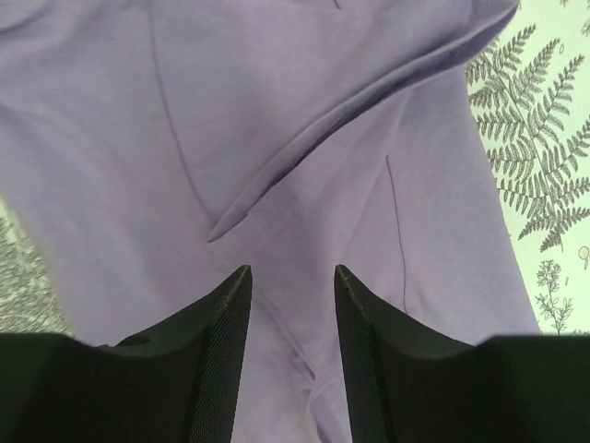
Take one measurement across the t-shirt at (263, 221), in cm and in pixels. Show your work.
Real size ≈ 26.2 cm
Edge pixels: (22, 221), (503, 221)
Apparent size = 503 - 22 = 481 px
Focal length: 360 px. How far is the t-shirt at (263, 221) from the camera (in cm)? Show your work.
Depth = focal length · real size / apparent size = 360 · 26.2 / 481 = 19.6 cm
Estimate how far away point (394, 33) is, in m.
0.19
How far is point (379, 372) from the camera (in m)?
0.07
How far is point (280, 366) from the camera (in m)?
0.21
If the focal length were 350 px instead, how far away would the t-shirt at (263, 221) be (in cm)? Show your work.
Depth = focal length · real size / apparent size = 350 · 26.2 / 481 = 19.1 cm
